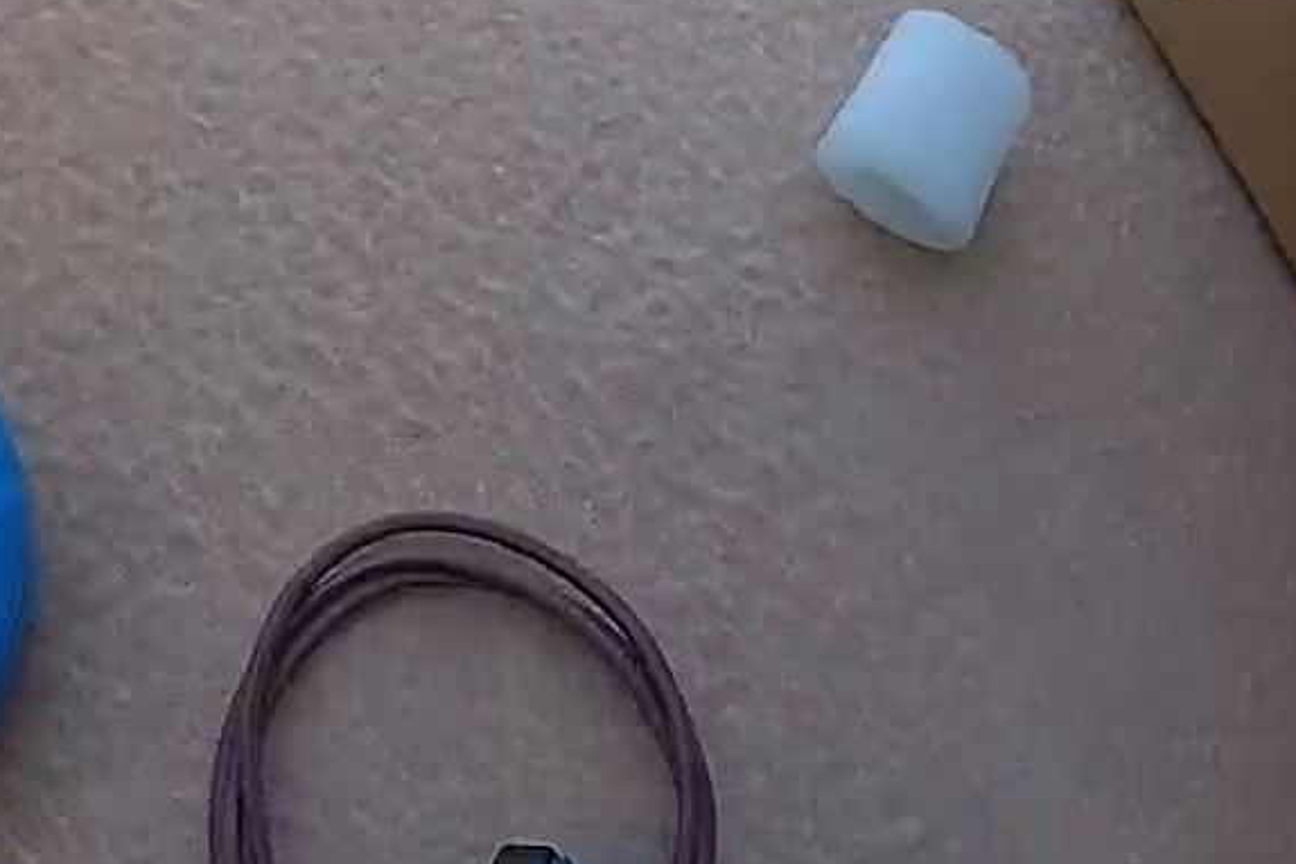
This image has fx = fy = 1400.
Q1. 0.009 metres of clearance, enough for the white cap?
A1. no

